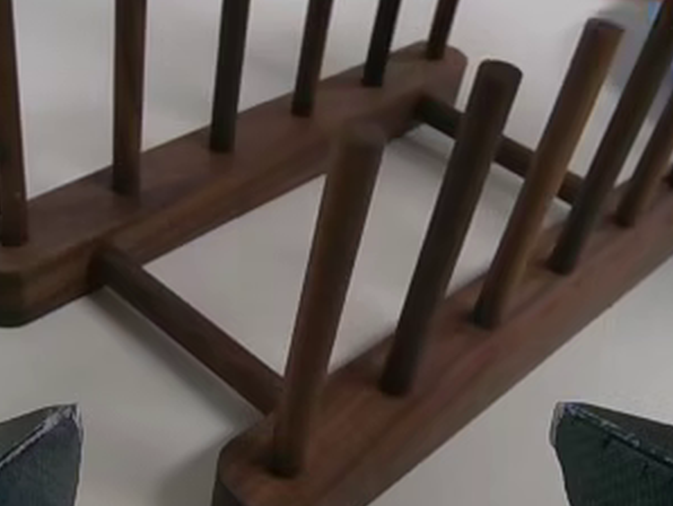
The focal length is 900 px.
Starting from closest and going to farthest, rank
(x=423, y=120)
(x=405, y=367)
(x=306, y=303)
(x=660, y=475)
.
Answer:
(x=660, y=475) → (x=306, y=303) → (x=405, y=367) → (x=423, y=120)

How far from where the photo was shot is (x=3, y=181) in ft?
0.682

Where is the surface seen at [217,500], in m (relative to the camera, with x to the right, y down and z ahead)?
(-0.024, 0.050, 0.174)

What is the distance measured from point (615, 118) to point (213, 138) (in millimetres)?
110

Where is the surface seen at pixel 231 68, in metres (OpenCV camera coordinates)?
(-0.030, -0.050, 0.254)

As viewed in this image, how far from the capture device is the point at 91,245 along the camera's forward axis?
22.9 cm

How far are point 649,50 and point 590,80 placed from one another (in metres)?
0.043

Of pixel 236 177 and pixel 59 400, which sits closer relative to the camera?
pixel 59 400

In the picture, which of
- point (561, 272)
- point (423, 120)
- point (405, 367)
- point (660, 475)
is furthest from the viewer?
point (423, 120)

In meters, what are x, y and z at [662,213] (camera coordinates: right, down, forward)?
(0.098, -0.011, 0.287)

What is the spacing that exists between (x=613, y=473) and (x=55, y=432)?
0.058 m

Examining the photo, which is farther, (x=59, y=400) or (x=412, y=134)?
(x=412, y=134)

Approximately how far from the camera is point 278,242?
0.271 meters

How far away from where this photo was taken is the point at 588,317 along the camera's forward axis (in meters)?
0.263

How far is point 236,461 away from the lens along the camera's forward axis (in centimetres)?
17.4

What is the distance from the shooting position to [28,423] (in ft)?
0.293

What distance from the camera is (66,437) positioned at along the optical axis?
0.095 metres

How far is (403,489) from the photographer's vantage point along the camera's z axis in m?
0.202

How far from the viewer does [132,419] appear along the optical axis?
0.202 metres

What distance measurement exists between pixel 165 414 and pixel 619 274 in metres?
0.139

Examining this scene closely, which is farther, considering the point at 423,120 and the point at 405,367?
the point at 423,120

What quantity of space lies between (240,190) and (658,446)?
0.644 feet
